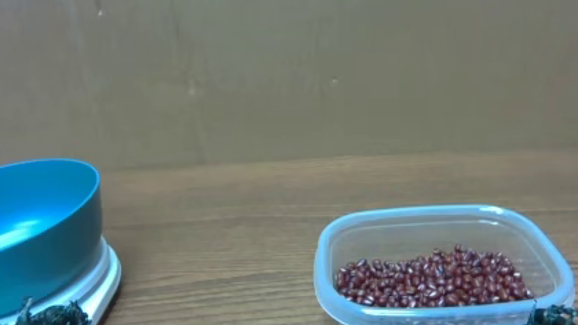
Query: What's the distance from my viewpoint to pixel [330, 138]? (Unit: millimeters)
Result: Measured from the camera, pixel [330, 138] is 626 millimeters away.
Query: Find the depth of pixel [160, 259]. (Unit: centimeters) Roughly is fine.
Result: Seen from the camera, pixel [160, 259] lies at a depth of 45 centimeters.
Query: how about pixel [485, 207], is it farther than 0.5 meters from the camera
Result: No.
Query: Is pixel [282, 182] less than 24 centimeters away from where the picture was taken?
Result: No.
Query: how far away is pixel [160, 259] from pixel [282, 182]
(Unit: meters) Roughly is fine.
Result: Straight-line distance, pixel [282, 182] to pixel [160, 259]: 0.19 meters.
